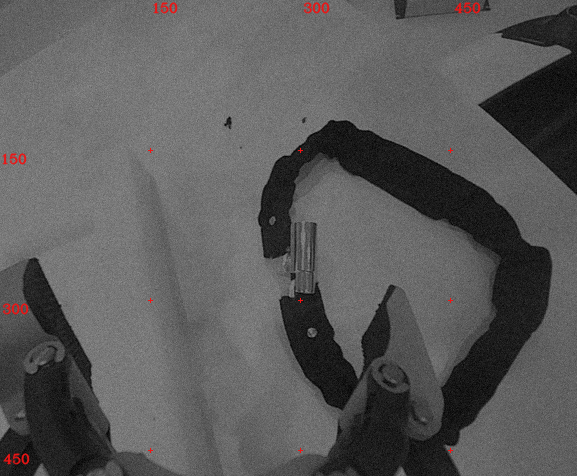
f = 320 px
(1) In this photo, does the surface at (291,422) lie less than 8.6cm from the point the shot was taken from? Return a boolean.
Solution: false
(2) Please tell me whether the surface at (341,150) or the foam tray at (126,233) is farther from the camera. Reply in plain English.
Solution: The surface at (341,150), I'd say.
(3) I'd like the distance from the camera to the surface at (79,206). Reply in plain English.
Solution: The surface at (79,206) sits about 25.5cm away.
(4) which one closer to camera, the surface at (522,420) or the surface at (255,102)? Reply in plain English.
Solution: I'd say the surface at (522,420).
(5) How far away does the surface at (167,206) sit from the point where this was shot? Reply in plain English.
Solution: Somewhere near 29.1cm.
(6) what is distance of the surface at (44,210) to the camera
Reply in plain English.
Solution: Depth: 25.7cm.
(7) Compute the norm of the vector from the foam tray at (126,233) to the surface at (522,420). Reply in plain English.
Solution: Around 28.9cm, point to point.
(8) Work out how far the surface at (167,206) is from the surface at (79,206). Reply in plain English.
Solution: It's about 7.8cm.
